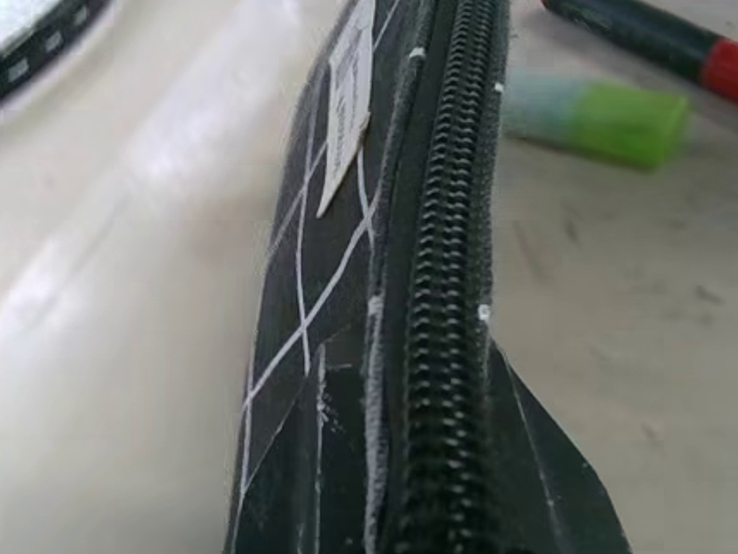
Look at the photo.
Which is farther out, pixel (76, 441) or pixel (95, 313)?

pixel (95, 313)

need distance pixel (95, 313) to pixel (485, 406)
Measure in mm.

169

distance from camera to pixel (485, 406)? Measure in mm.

63

